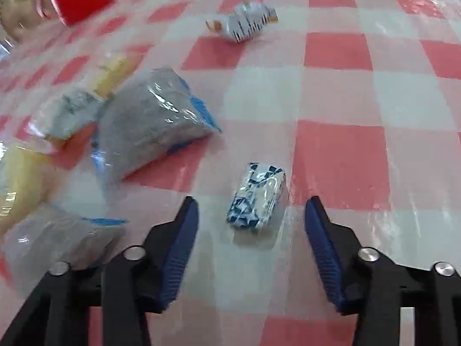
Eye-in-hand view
> Before the grasp: does the small blue-and-white packet fit within a 4.5 cm grip aperture?
[a] Yes
[b] No
[a]
> real length of the small blue-and-white packet?
[a] 7 cm
[b] 3 cm
[b]
> What's the straight distance from the table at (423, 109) over to the small blue-and-white packet at (257, 200)?
[a] 4 cm
[b] 7 cm
[c] 13 cm
[d] 2 cm
[c]
